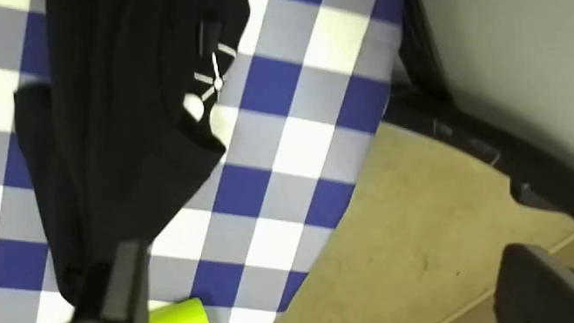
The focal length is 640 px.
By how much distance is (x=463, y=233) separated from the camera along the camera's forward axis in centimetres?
162.1

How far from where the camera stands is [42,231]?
464mm

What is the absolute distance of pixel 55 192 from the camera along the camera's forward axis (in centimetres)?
43.9

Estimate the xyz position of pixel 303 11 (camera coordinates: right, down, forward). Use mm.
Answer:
(11, -108, 476)

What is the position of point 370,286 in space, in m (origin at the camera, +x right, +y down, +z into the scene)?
(0.201, 0.309, 1.595)

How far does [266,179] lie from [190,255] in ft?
0.287

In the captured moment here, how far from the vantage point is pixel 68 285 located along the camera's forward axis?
467 millimetres

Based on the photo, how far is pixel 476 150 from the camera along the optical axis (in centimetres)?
57.9

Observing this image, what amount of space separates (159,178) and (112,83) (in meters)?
0.081

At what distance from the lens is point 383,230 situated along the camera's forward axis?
155.0cm

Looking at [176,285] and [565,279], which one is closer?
[565,279]

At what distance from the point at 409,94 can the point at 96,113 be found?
325mm

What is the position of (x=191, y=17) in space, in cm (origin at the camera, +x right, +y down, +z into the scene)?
(-6.6, -9.8, 43.8)

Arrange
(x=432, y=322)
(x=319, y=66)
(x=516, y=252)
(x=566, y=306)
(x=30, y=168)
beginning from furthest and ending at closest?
1. (x=432, y=322)
2. (x=319, y=66)
3. (x=30, y=168)
4. (x=516, y=252)
5. (x=566, y=306)

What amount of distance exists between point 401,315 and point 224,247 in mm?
1225

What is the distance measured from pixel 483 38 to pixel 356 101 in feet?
0.330

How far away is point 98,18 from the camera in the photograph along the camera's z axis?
41.0 cm

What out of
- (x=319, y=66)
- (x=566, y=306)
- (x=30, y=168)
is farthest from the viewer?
(x=319, y=66)

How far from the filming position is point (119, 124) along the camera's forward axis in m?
0.442

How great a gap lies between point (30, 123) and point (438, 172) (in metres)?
1.226

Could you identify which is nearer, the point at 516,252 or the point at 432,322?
the point at 516,252

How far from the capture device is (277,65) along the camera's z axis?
0.483m

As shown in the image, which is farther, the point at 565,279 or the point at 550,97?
the point at 550,97
